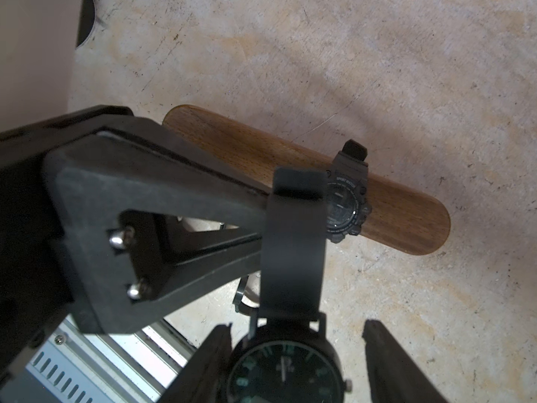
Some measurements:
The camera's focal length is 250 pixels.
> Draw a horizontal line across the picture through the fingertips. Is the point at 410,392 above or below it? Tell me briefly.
In the picture, the point at 410,392 is below the fingertips.
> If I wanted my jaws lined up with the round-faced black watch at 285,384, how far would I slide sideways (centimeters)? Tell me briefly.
About 0.3 cm left, I think.
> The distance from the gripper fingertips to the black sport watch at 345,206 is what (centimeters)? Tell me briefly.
Close to 11.3 cm.
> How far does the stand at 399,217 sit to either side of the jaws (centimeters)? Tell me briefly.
Probably 8.5 cm right.
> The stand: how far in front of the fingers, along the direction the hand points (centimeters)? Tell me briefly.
Estimated 11.8 cm.
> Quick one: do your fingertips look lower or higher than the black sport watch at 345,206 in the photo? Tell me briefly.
The fingertips are lower in the photo.
